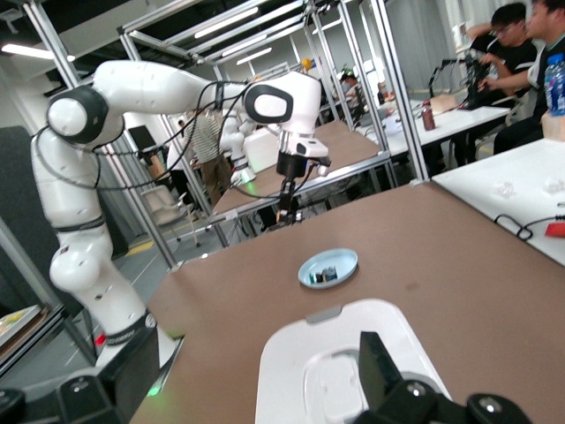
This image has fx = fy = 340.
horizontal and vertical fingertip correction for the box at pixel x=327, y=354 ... Right: 77 mm and down: 187 mm.
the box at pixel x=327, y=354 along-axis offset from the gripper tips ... 319 mm.
